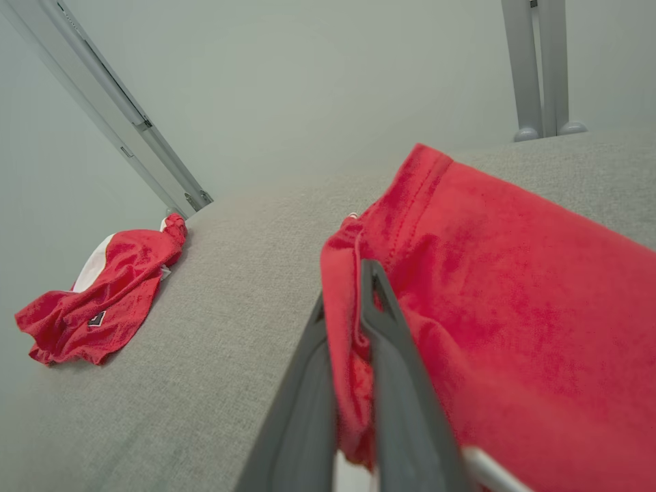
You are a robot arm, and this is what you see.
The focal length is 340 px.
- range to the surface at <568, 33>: 45 centimeters
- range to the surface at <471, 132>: 62 centimeters
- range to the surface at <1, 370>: 83 centimeters
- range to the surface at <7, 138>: 81 centimeters
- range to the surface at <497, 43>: 50 centimeters
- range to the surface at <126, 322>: 35 centimeters
